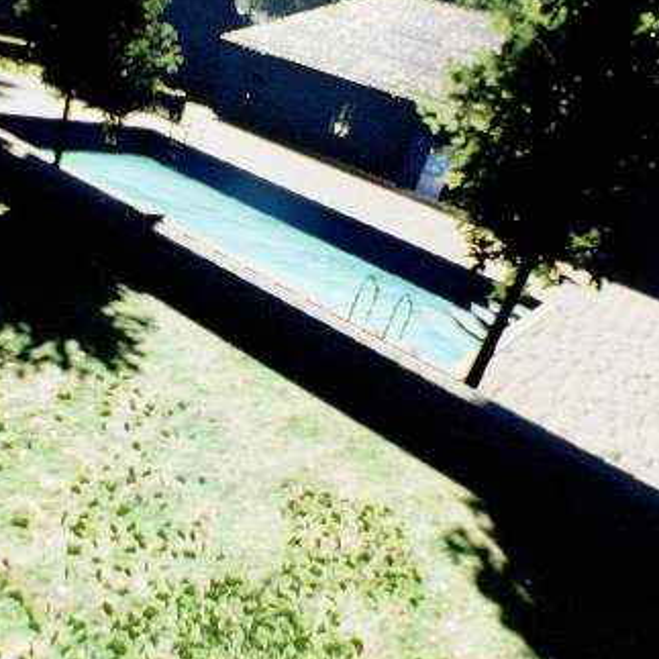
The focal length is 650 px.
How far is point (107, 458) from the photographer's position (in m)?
5.97

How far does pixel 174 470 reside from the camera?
20.3 feet

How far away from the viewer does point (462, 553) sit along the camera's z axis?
22.0 ft

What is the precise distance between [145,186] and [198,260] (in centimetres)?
1482

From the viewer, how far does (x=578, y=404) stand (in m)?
11.6

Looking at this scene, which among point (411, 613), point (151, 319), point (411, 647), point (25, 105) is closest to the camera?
point (411, 647)

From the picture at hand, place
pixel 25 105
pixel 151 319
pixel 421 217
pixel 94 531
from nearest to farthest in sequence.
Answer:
pixel 94 531
pixel 151 319
pixel 25 105
pixel 421 217

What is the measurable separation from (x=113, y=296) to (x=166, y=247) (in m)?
1.31

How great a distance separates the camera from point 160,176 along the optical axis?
22.8m

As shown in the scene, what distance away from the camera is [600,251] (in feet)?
26.4

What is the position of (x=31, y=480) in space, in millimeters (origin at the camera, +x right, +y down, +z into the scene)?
(-2567, 1298, 5339)

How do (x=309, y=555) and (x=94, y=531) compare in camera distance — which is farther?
(x=309, y=555)

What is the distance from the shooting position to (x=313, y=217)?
20.2 meters

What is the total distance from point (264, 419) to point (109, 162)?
1712 cm

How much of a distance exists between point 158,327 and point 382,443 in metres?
3.37

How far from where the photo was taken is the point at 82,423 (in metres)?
6.20

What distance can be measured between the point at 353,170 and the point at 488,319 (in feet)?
46.6

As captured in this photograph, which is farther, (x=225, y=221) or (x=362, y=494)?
(x=225, y=221)

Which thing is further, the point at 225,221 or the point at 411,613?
the point at 225,221

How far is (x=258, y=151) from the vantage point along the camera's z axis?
2551 cm

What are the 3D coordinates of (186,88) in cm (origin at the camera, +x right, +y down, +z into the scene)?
(-858, -1437, 3782)

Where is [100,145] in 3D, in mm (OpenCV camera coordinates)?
(-7734, -6216, 21069)

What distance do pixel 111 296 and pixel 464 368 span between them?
5.86 meters
